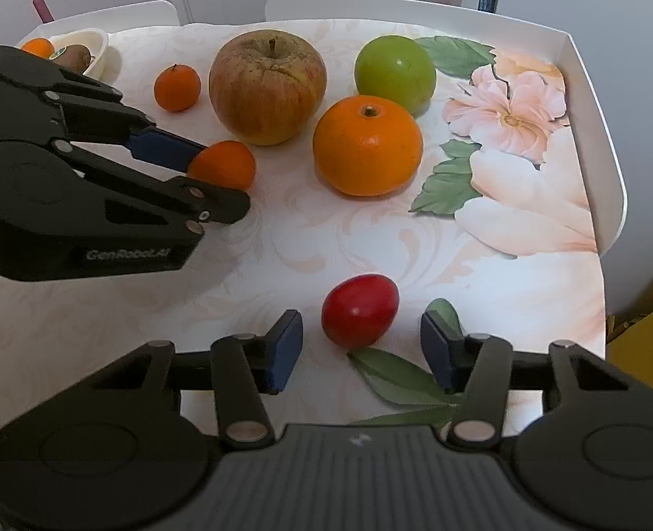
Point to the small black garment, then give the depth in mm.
no small black garment visible
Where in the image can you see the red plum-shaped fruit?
(361, 308)
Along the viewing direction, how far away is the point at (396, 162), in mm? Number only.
180
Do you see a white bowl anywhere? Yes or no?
yes
